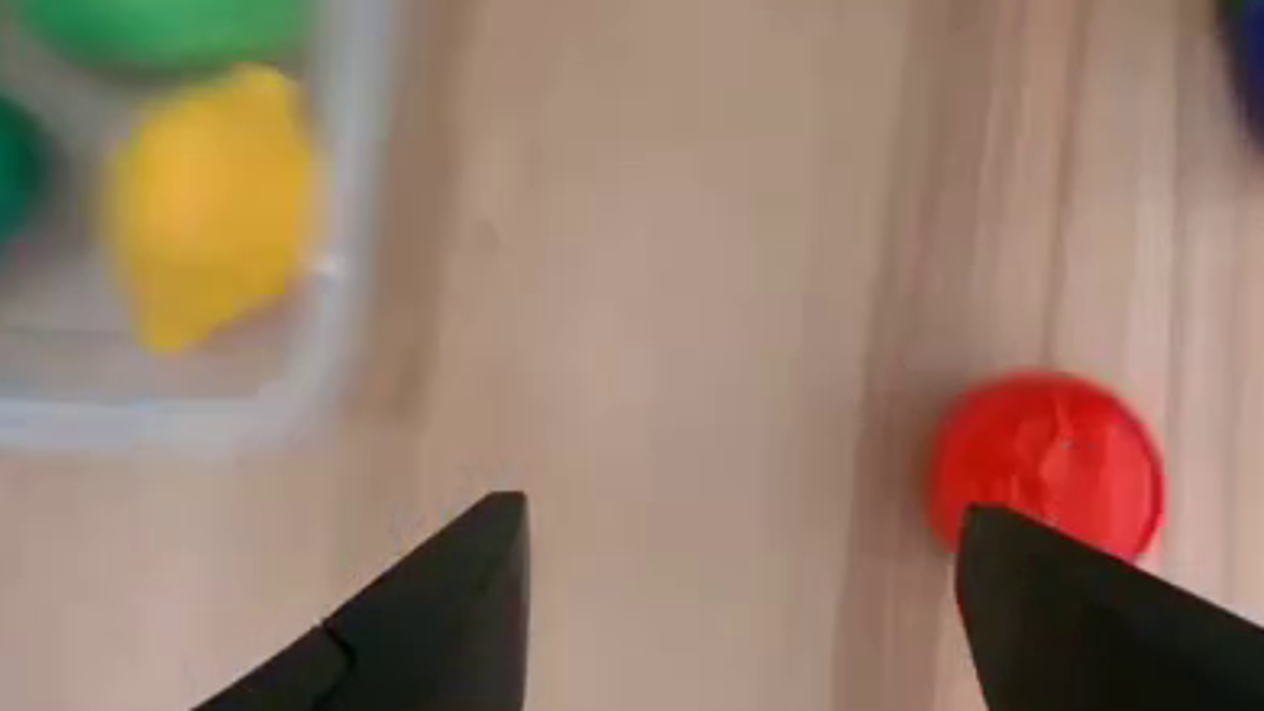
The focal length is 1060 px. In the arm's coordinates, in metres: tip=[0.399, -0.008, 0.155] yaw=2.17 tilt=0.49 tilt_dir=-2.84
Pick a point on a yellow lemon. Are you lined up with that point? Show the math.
Yellow lemon: pixel (211, 176)
Spot straight below the gripper: (587, 514)
Gap right in the image: about -0.081 m
Gap up in the image: about 0.068 m
Image right, in the arm's axes = (cos(yaw), sin(yaw)) = (cos(2.17), sin(2.17)) = (-0.564, 0.826)
Image up, in the arm's axes = (-sin(yaw), cos(yaw)) = (-0.826, -0.564)
Move = gap right * image right + gap up * image up = -0.081 * (-0.564, 0.826) + 0.068 * (-0.826, -0.564) = (-0.010, -0.105) m
Target = tip + move = (0.399, -0.008) + (-0.010, -0.105) = (0.389, -0.113) m
Distance to move = sqrt((-0.010)^2 + (-0.105)^2) = 0.105 m
Lined up (within 0.02 m)? 0.105 >= 0.02, so no
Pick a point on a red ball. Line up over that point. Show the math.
Red ball: pixel (1045, 450)
Spot straight below the gripper: (587, 514)
Gap right in the image: about 0.102 m
Gap up in the image: about 0.015 m
Image right, in the arm's axes = (cos(yaw), sin(yaw)) = (cos(2.17), sin(2.17)) = (-0.564, 0.826)
Image up, in the arm's axes = (-sin(yaw), cos(yaw)) = (-0.826, -0.564)
Move = gap right * image right + gap up * image up = 0.102 * (-0.564, 0.826) + 0.015 * (-0.826, -0.564) = (-0.070, 0.076) m
Target = tip + move = (0.399, -0.008) + (-0.070, 0.076) = (0.329, 0.068) m
Distance to move = sqrt((-0.070)^2 + 0.076^2) = 0.103 m
Already lined up (within 0.02 m)? 0.103 >= 0.02, so no
